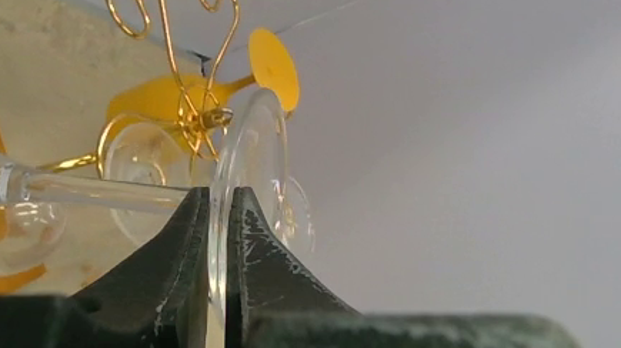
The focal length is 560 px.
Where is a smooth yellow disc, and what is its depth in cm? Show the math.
Pixel: (273, 69)
Opposite edges: (254, 30), (293, 108)
Span in the image = sqrt((293 - 254)^2 + (108 - 30)^2) = 87 px
Actual span ≈ 7.3 cm
Distance = focal length * actual span / span in the image = 560 * 7.3 / 87 = 47.0 cm
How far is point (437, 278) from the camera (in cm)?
78.2
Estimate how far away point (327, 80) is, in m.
0.942
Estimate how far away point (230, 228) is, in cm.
11.0
